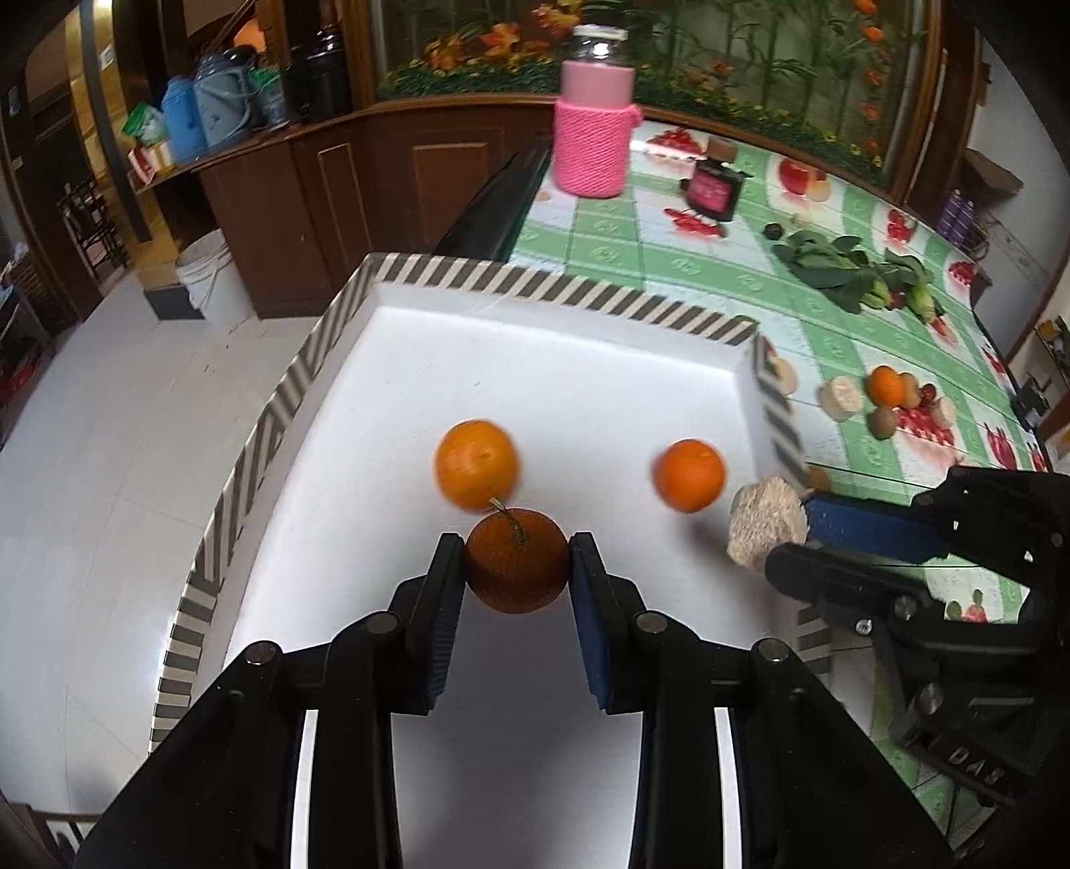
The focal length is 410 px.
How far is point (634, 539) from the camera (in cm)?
16.0
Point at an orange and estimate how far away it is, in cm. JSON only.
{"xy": [689, 472], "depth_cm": 15.5}
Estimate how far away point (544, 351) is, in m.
0.214
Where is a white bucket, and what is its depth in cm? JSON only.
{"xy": [206, 267], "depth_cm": 116.0}
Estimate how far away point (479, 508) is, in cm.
15.0
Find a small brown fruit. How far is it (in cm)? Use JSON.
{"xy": [514, 553], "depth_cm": 10.4}
